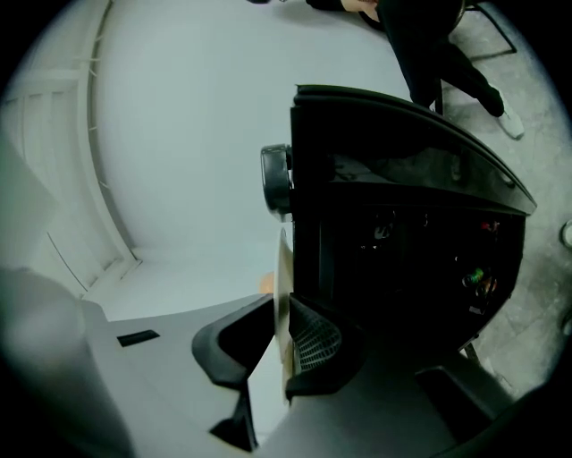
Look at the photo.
The depth at the point at (273, 248) is 93.8 cm.
In camera coordinates, the point at (172, 316) has a depth of 60.2 cm.
The depth at the point at (180, 160) is 65.3 cm.
The depth of the point at (241, 208) is 80.9 cm.
The point at (177, 294) is at a depth of 75.1 cm.
